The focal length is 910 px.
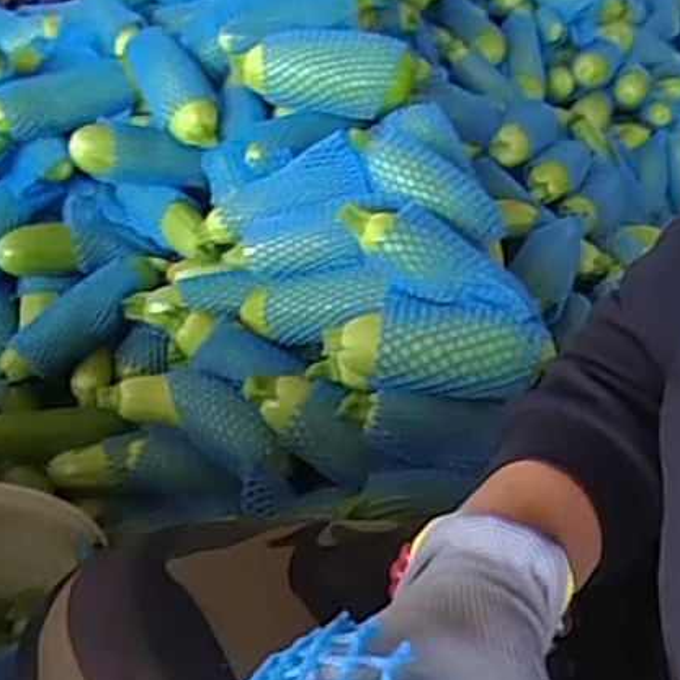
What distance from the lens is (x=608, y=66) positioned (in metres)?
1.693

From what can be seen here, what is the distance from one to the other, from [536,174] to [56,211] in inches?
24.04

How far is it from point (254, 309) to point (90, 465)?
247 mm

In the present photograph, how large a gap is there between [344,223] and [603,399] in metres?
0.526

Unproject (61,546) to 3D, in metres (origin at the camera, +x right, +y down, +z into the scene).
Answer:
(-0.237, 0.176, 0.773)

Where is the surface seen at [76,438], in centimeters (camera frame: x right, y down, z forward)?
(-29.2, 11.0, 100.9)

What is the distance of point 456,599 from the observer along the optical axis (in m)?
0.283

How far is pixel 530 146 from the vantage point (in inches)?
46.81

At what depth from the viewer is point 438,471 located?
0.832 m

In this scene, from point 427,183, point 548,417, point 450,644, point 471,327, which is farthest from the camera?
point 427,183

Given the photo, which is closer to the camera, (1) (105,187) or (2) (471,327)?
(2) (471,327)

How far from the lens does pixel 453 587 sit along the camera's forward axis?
289 millimetres

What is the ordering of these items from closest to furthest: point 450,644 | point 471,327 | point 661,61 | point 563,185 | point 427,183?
point 450,644 < point 471,327 < point 427,183 < point 563,185 < point 661,61

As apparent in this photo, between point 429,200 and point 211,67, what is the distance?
36.0cm

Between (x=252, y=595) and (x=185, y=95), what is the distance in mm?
810

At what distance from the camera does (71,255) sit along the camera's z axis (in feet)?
3.503

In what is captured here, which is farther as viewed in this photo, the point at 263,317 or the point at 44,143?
the point at 44,143

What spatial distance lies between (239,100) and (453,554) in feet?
2.842

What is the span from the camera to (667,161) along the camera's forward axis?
1640 millimetres

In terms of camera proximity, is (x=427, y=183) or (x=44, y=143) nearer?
(x=427, y=183)

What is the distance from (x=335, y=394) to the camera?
0.872m

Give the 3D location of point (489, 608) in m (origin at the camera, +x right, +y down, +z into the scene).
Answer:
(0.046, 0.083, 0.282)

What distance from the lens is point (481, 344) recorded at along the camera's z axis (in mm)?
809
